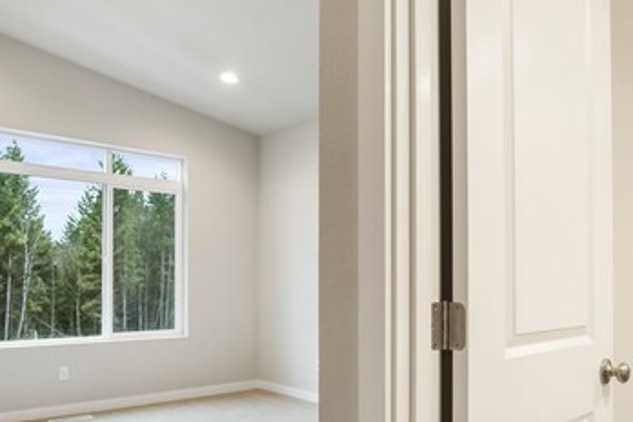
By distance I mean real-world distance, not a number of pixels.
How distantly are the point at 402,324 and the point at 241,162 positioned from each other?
5.26m

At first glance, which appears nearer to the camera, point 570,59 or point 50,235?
point 570,59

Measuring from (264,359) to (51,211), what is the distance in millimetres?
2497

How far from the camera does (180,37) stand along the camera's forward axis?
445 cm

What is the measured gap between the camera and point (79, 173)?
5.19m

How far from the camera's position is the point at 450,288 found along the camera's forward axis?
1.10 meters

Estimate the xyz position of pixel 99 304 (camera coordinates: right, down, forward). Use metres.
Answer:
(-1.99, 0.87, 5.22)

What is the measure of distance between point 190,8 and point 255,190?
2454 mm

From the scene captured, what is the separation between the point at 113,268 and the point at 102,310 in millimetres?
399

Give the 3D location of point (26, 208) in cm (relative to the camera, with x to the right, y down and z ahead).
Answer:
(-244, -1, 491)

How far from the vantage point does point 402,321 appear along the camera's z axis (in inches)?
40.0

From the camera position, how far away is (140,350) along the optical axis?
17.1 feet

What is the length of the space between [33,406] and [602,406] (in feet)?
14.8

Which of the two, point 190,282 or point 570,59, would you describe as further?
point 190,282

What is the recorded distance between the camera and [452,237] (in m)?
1.11

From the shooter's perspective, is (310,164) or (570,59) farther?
(310,164)

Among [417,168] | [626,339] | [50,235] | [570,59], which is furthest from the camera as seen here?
[50,235]

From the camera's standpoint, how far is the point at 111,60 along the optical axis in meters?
5.00

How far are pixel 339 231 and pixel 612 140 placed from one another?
3.69ft

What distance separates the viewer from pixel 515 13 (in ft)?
4.23

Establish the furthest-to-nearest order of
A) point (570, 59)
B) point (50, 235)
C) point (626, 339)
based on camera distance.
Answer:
point (50, 235) > point (626, 339) > point (570, 59)

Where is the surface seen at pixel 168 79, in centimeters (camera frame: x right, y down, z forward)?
(-129, -113, 520)

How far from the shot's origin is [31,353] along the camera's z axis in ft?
15.3
